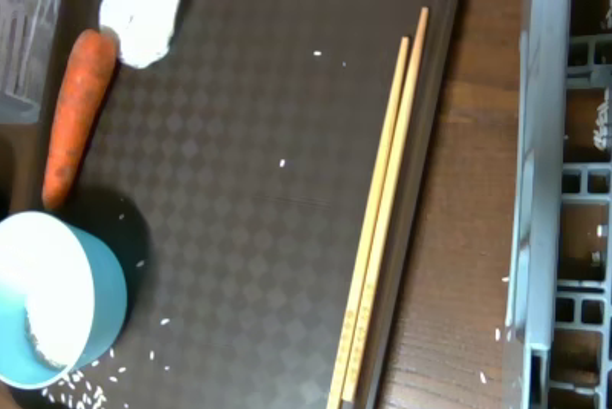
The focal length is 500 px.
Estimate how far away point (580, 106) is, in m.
0.267
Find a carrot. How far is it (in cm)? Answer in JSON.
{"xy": [91, 66], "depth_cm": 35.3}
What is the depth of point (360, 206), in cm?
30.6
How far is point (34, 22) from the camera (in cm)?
37.2
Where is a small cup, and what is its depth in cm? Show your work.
Location: (40, 259)
Endpoints: (1, 222), (80, 366)
Span in pixels = √((80 − 1)² + (366 − 222)²) = 164 px
Physical span ≈ 11.8 cm
Distance from the camera = focal length × physical span / span in pixels = 500 × 11.8 / 164 = 36.0 cm
